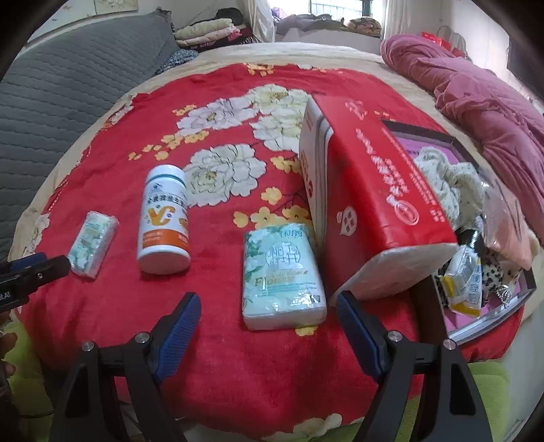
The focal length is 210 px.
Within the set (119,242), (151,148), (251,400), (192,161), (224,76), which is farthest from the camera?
(224,76)

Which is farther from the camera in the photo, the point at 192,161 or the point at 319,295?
the point at 192,161

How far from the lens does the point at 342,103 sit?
16.2cm

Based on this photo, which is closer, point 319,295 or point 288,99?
point 319,295

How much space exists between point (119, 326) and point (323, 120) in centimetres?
24.9

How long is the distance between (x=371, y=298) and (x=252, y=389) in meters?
0.11

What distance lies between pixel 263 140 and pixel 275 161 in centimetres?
5.1

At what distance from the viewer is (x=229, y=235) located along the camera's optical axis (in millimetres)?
189

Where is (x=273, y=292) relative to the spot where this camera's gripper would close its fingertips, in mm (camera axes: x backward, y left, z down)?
(0, -1, -2)

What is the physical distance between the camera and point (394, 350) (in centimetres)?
6.4

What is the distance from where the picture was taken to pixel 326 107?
15.5 centimetres

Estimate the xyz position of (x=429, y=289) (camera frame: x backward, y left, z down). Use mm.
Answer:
(-122, -123, 40)

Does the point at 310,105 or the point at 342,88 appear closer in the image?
the point at 310,105

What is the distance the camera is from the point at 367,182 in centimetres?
10.4

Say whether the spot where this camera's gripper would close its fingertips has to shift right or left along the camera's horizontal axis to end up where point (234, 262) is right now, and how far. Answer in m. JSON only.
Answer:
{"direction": "left", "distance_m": 0.031}

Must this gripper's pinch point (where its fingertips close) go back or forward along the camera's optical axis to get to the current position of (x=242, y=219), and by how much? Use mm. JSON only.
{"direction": "forward", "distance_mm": 66}

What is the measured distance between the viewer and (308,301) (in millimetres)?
124

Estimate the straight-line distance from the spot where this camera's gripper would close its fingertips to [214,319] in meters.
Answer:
0.05

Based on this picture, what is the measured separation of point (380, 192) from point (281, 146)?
182mm

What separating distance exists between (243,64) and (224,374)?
69.8cm

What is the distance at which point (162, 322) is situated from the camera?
0.08 m

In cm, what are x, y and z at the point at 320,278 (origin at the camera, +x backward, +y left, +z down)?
(-13.9, -3.5, 2.8)

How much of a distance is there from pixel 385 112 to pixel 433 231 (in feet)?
1.27

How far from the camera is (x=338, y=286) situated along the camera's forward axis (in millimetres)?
125

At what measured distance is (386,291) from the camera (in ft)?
0.44

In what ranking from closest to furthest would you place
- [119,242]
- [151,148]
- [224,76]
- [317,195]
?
[317,195] < [119,242] < [151,148] < [224,76]

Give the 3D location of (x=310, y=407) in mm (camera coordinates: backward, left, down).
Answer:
(-112, -30, 124)
